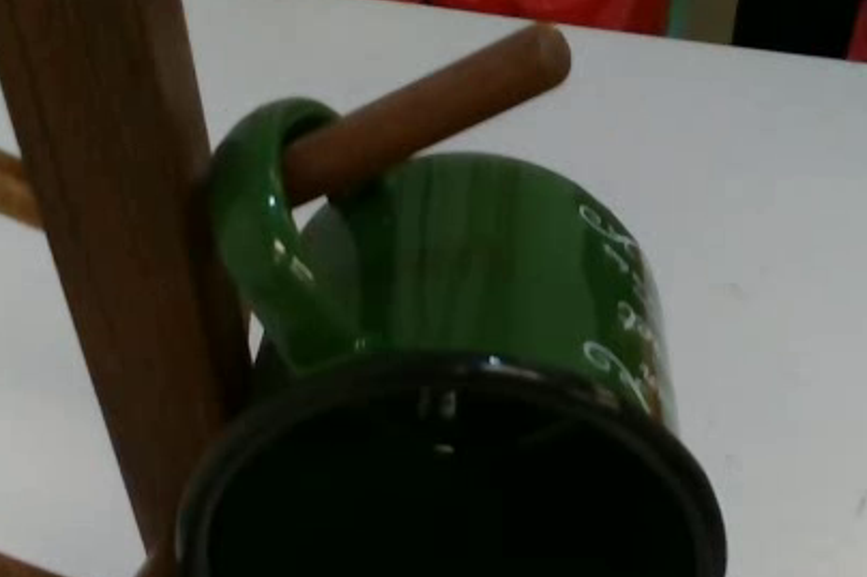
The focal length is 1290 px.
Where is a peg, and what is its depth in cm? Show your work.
Pixel: (419, 114)
Edge pixels: (286, 182), (567, 43)
Apparent size = sqrt((567 - 286)^2 + (182 - 43)^2) = 313 px
Real size: about 4.6 cm
Depth = focal length * real size / apparent size = 1290 * 4.6 / 313 = 19.0 cm
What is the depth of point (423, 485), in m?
0.275
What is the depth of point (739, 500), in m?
0.517
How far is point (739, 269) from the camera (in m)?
0.604
